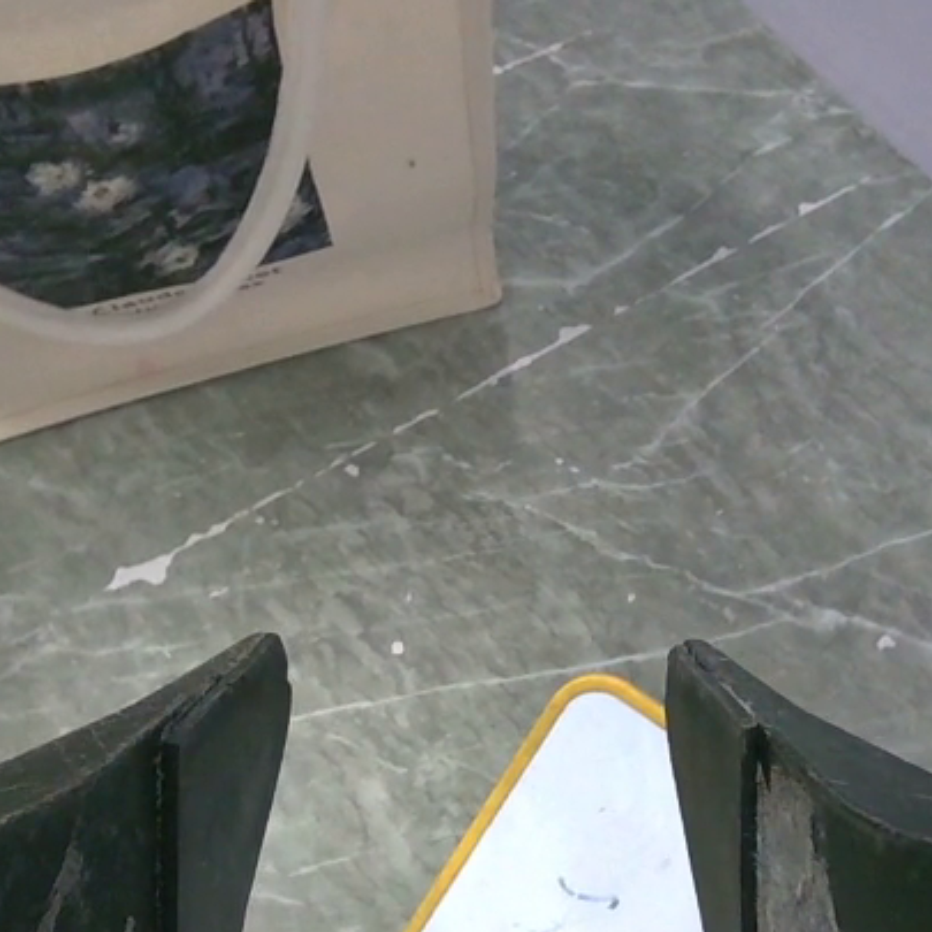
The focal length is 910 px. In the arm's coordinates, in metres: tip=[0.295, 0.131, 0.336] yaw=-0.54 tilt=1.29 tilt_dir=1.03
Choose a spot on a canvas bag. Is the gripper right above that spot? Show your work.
Canvas bag: pixel (12, 219)
Spot straight below the gripper: (500, 812)
Error right in the picture ≈ -0.208 m
Error up in the picture ≈ 0.232 m
Picture right, in the arm's axes = (cos(yaw), sin(yaw)) = (cos(-0.54), sin(-0.54)) = (0.858, -0.514)
Picture up, in the arm's axes = (-sin(yaw), cos(yaw)) = (0.514, 0.858)
Move = error right × picture right + error up × picture up = -0.208 × (0.858, -0.514) + 0.232 × (0.514, 0.858) = (-0.059, 0.306) m
New position = tip + move = (0.295, 0.131) + (-0.059, 0.306) = (0.236, 0.437) m
Distance to move = √((-0.059)² + 0.306²) = 0.312 m
Lined up (within 0.02 m)? 0.312 ≥ 0.02, so no
